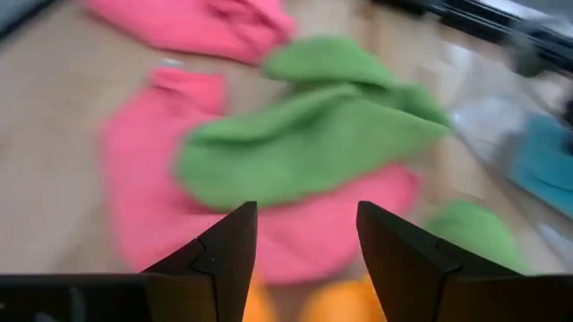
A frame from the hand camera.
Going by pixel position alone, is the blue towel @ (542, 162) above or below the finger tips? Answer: above
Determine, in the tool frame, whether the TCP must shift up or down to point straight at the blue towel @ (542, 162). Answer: down
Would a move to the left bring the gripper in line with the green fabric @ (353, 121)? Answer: no
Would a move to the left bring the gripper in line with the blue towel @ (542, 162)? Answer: no
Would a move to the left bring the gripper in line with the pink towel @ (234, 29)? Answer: yes
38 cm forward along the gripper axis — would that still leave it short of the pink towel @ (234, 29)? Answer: no
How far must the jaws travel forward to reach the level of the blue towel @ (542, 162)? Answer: about 17.0 cm
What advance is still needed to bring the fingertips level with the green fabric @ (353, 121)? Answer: about 13.4 cm
